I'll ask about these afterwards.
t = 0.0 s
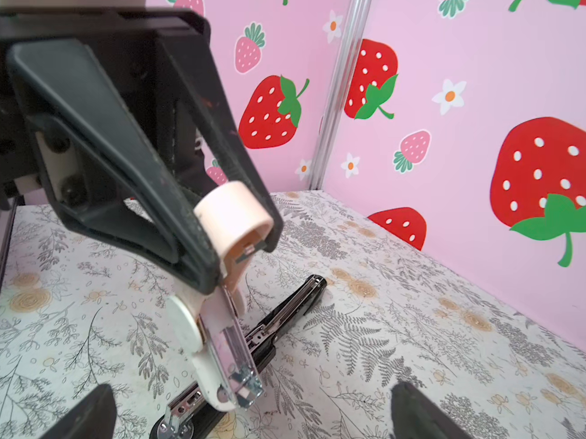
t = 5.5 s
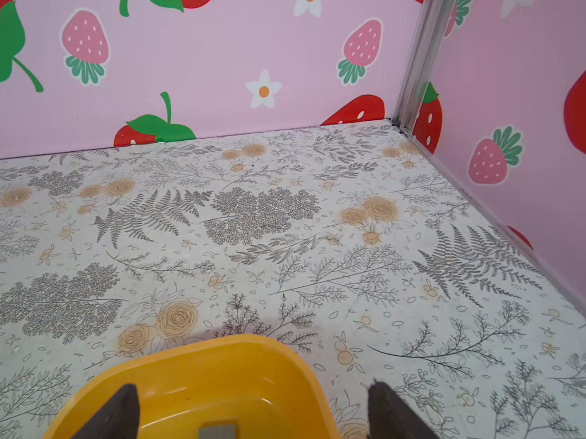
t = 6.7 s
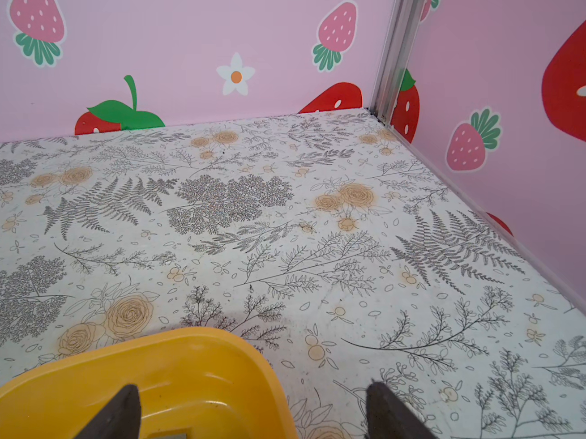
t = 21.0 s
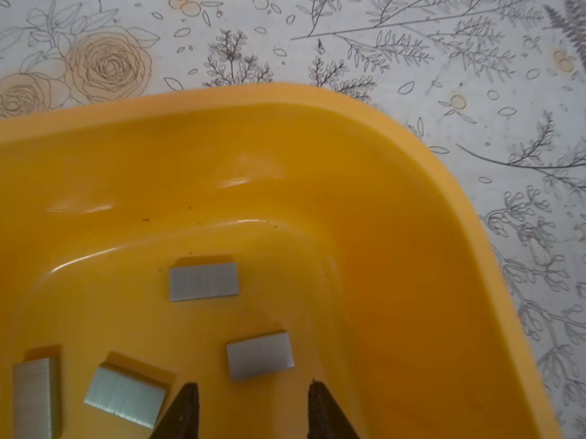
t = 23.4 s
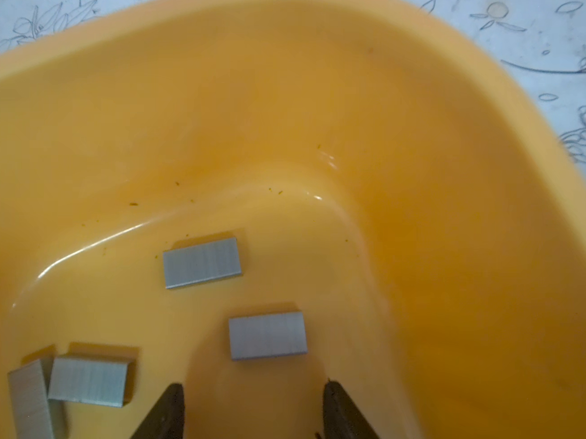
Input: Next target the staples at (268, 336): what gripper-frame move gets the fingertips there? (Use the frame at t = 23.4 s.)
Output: Right by 0.6 cm, then up by 1.4 cm, then forward by 1.1 cm.
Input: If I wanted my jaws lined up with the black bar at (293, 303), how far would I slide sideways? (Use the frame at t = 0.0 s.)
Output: Right by 5.5 cm.
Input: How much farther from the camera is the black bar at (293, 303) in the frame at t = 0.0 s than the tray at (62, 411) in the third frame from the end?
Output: 21.0 cm.
